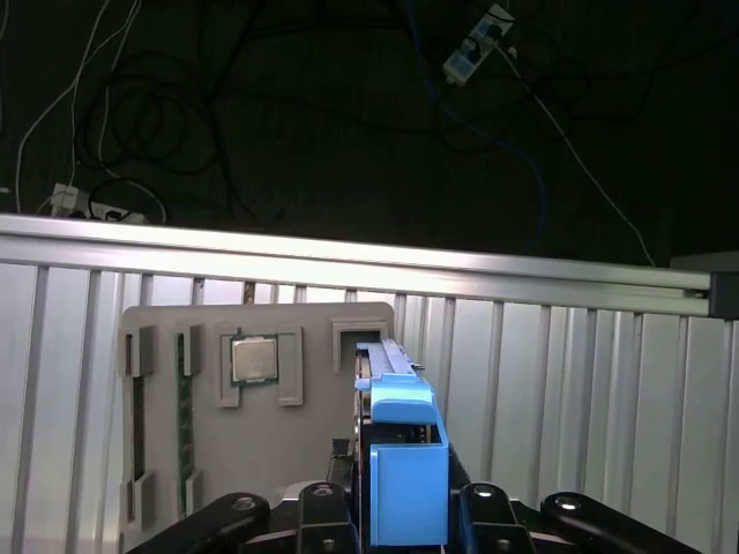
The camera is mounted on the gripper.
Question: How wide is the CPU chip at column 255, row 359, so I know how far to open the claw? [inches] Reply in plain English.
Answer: Width-wise, the CPU chip at column 255, row 359 comes in at 1.3 in.

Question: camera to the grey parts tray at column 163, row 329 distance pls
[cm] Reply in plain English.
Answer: The depth of the grey parts tray at column 163, row 329 is 34.4 cm.

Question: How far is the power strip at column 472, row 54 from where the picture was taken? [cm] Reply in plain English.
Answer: From the lens, the power strip at column 472, row 54 is about 121.4 cm away.

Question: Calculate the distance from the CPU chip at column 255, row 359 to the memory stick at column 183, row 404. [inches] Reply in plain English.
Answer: As the crow flies, the CPU chip at column 255, row 359 to the memory stick at column 183, row 404 is 2.4 in.

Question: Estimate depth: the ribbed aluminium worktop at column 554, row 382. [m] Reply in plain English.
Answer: From the viewpoint of this photo, the ribbed aluminium worktop at column 554, row 382 is 0.373 m away.

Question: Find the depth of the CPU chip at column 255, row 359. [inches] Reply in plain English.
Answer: From where the picture was taken, the CPU chip at column 255, row 359 is about 13.5 in away.

